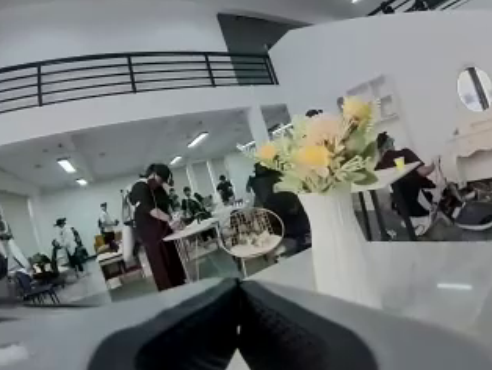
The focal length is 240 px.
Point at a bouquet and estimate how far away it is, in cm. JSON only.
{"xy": [326, 152], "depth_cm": 28.6}
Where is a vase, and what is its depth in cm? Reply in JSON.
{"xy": [343, 272], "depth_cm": 29.4}
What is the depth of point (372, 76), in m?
3.193
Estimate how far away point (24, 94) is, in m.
2.875
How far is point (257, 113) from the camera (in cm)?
449.5
